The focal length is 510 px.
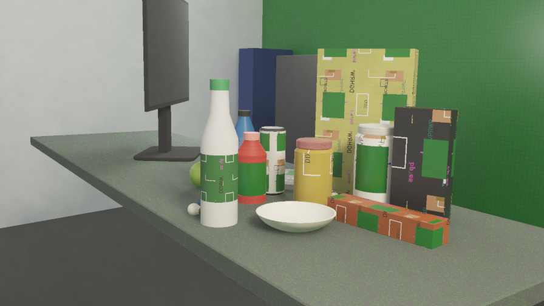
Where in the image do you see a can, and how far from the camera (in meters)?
(274, 158), 1.001 meters

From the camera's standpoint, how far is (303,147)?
2.927ft

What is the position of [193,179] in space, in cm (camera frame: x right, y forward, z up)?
(-16.1, 104.4, -5.4)

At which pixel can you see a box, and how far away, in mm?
[391,220], 764 mm

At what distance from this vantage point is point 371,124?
935 millimetres

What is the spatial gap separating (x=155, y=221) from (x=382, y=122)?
46.5 centimetres

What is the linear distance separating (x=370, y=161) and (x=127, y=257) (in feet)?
7.264

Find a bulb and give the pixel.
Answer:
[193,209]

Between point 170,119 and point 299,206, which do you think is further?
point 170,119

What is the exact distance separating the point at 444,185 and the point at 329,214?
0.190 meters

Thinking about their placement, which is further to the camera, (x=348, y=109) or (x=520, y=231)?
(x=348, y=109)

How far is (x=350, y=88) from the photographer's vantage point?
1.000 m

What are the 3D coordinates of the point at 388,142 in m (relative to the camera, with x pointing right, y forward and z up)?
(0.203, 0.881, 0.018)

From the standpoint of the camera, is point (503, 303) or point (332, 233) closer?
point (503, 303)

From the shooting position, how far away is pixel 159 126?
4.744ft

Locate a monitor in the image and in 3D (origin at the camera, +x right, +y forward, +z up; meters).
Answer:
(166,73), at (-0.288, 1.379, 0.217)

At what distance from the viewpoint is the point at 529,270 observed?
64.6 centimetres

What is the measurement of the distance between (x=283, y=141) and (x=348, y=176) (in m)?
0.151

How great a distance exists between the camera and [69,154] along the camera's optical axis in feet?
4.786

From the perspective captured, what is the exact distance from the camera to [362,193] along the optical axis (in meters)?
0.907

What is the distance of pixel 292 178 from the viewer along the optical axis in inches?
44.12
